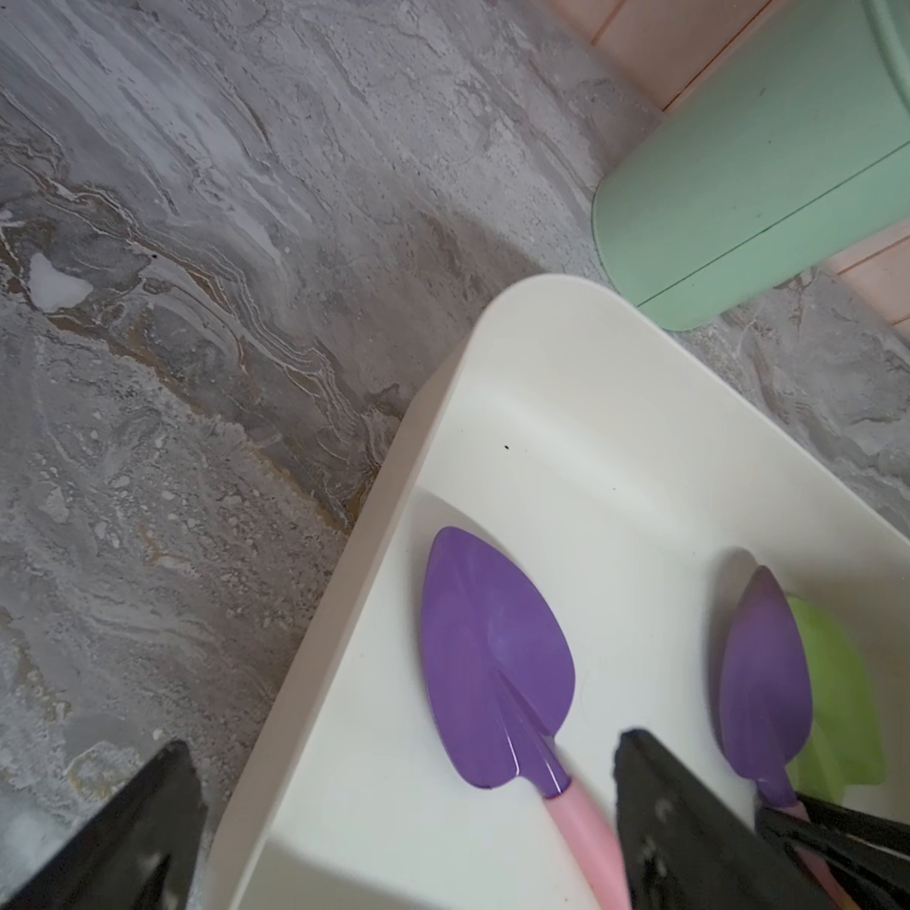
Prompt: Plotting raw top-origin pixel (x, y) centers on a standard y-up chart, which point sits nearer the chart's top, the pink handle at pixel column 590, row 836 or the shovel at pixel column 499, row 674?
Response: the pink handle

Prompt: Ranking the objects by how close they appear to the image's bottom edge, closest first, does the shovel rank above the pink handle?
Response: no

